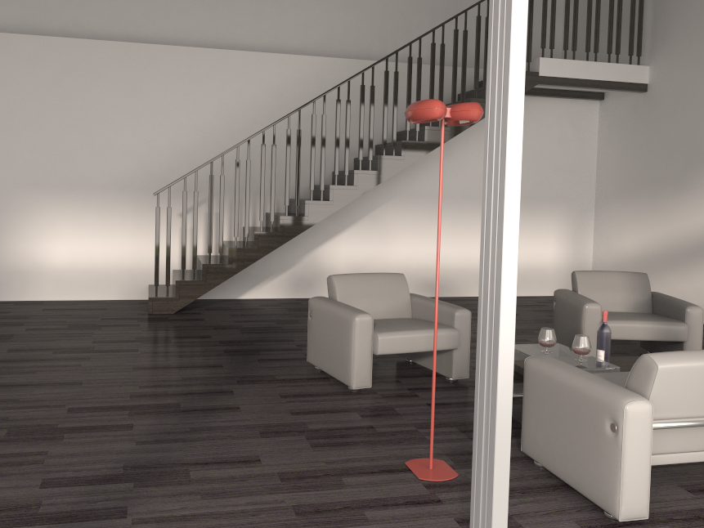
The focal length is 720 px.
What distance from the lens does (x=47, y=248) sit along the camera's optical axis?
8191 mm

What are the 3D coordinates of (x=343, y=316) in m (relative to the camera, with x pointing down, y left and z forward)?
(0.36, 0.06, 5.00)

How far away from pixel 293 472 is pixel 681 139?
6.82 metres

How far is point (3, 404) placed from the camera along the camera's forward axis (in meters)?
4.41

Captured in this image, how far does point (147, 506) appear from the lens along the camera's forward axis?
312 centimetres

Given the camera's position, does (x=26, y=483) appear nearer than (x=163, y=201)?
Yes

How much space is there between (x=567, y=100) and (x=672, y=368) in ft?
24.2

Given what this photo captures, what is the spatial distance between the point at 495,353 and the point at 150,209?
681 centimetres

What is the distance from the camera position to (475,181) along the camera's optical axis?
9.53 m

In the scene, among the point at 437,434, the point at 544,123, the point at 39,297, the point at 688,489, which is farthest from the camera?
the point at 544,123

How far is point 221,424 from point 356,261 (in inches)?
203

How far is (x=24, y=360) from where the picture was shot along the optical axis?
18.0 feet

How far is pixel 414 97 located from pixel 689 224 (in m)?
3.57

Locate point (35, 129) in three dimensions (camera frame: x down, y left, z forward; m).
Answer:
(-1.52, 3.57, 8.02)

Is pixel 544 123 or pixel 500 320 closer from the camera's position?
pixel 500 320

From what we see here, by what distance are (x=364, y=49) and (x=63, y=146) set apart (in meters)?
4.26

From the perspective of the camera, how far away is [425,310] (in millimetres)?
5559

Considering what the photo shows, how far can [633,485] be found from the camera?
3.07 meters

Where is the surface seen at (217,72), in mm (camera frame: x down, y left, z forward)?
(-2287, 1600, 8491)

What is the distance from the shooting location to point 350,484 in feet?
11.2

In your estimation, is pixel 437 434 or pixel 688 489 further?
pixel 437 434

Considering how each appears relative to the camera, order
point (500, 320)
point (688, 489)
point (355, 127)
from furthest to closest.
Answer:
point (355, 127) → point (688, 489) → point (500, 320)

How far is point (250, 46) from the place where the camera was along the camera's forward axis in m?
9.54
